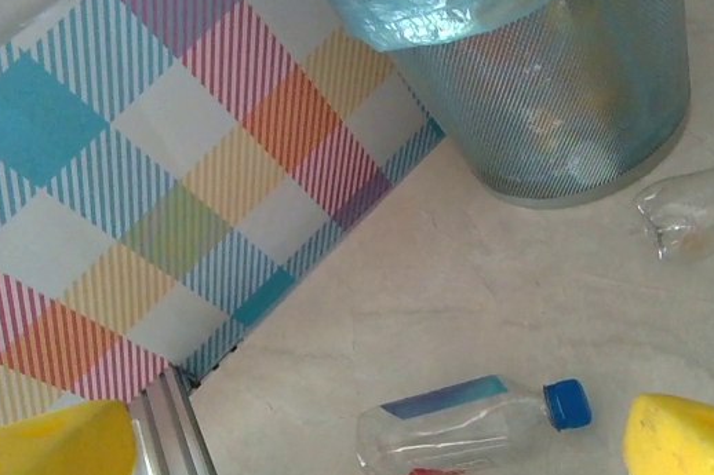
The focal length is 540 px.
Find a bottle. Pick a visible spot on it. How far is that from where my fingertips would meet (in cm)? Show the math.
Where the fingertips would meet: at (377, 426), depth ~ 9.3 cm
Bottle: at (472, 426), depth ~ 37.5 cm
Ahead = object depth - fingertip depth = 37.5 - 9.3 = 28.2 cm
Right of the fingertips ~ 7.0 cm
Down from the fingertips ~ 10.6 cm
Total distance = sqrt(ahead**2 + right**2 + down**2) = sqrt(28.2**2 + 7.0**2 + 10.6**2) = 30.9 cm
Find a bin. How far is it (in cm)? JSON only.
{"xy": [545, 58], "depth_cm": 35.2}
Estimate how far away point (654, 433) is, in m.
0.085
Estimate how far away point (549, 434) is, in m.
0.384
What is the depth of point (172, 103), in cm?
52.5
